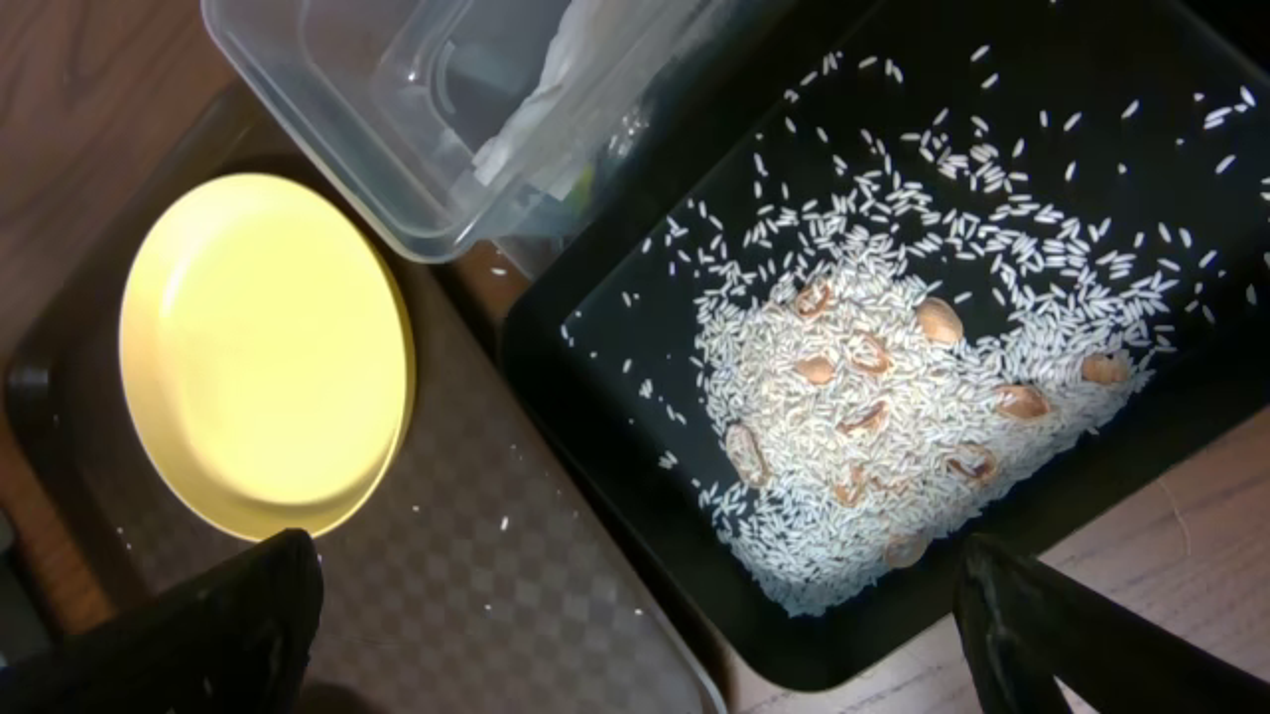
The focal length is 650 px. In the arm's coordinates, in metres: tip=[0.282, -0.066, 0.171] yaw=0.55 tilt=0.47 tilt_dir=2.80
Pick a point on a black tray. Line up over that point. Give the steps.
Black tray: at (1211, 387)
Where the gripper would land: (761, 410)
Offset right in the picture ≈ 0.148 m
Offset up in the picture ≈ 0.016 m
Picture right, in the arm's axes = (cos(yaw), sin(yaw)) = (cos(0.55), sin(0.55)) = (0.853, 0.523)
Picture up, in the arm's axes = (-sin(yaw), cos(yaw)) = (-0.523, 0.853)
Move = offset right × picture right + offset up × picture up = 0.148 × (0.853, 0.523) + 0.016 × (-0.523, 0.853) = (0.118, 0.091) m
New position = tip + move = (0.282, -0.066) + (0.118, 0.091) = (0.400, 0.025) m
Length of the move = √(0.118² + 0.091²) = 0.149 m
Already lined up (within 0.02 m)? 0.149 ≥ 0.02, so no
